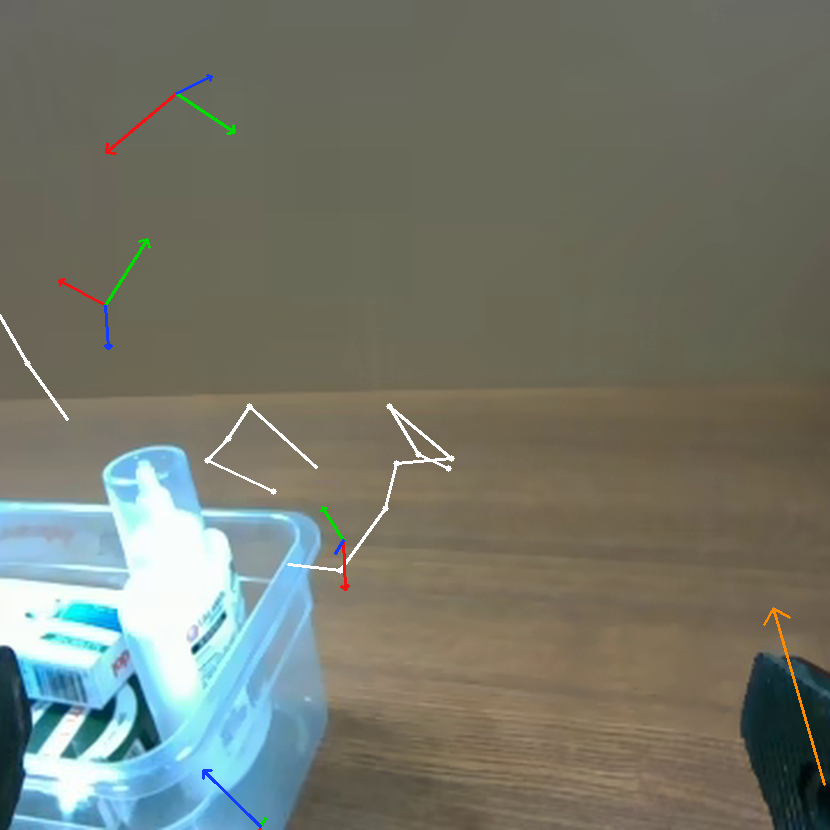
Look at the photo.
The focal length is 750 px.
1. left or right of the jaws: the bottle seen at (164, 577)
left
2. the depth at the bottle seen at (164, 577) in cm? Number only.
27.1
